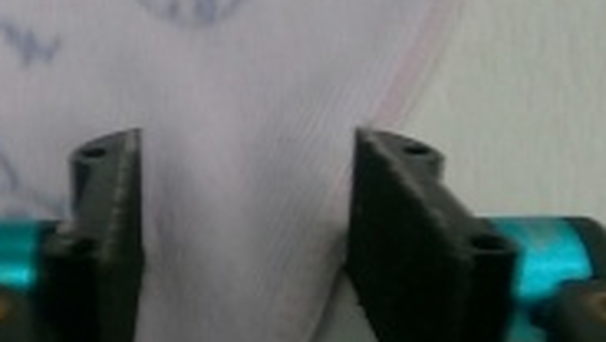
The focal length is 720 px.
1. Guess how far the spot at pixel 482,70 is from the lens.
13.6 centimetres
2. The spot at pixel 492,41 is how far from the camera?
14.0 centimetres
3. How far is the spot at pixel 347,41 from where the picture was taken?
13.5 centimetres
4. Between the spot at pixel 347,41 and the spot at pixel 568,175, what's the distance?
4.4 centimetres
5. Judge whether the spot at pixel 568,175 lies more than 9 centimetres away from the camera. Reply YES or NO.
YES
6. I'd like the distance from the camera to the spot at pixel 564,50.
14.0 centimetres
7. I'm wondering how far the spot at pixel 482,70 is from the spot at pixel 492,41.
0.7 centimetres
